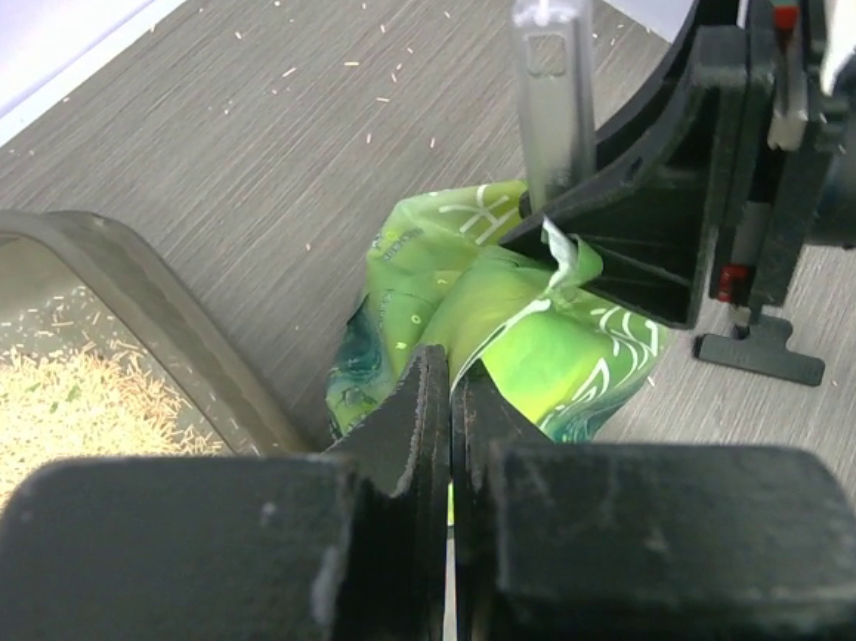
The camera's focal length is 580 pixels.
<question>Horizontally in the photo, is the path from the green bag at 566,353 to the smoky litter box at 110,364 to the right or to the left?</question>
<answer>left</answer>
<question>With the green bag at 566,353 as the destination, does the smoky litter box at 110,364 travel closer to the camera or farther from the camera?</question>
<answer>closer</answer>
